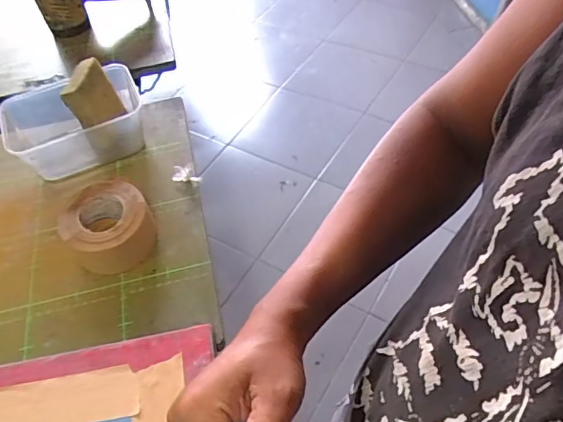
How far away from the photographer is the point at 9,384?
1.505 feet

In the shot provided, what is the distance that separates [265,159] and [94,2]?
110.0 centimetres

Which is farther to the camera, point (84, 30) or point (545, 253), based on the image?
point (84, 30)

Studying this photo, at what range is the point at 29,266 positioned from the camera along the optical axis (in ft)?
1.88

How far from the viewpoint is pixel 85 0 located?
83.3 centimetres

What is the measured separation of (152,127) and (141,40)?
286 mm

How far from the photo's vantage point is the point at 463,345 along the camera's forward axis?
0.25 meters

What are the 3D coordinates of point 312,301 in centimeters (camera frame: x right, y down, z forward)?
(2.1, 6.1, 33.8)

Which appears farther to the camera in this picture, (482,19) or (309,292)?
(482,19)

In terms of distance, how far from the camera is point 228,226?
5.759 feet

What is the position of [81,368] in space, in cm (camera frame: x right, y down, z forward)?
(-18.7, 14.7, 46.4)

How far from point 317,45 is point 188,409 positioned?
218.8 centimetres

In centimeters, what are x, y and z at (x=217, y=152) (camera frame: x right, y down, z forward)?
(-26.1, -23.5, 201.7)

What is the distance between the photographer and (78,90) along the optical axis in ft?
1.97

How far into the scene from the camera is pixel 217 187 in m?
1.76

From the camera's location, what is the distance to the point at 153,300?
0.53 meters

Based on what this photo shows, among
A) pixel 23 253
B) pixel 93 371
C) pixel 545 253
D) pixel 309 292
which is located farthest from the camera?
pixel 23 253

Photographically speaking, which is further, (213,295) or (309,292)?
(213,295)

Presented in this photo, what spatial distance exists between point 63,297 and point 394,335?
1.242ft

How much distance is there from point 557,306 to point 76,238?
0.46 meters

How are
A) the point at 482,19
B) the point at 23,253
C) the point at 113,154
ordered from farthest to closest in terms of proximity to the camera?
the point at 482,19
the point at 113,154
the point at 23,253

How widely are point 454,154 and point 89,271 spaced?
403 mm

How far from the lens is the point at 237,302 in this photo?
155.1 centimetres
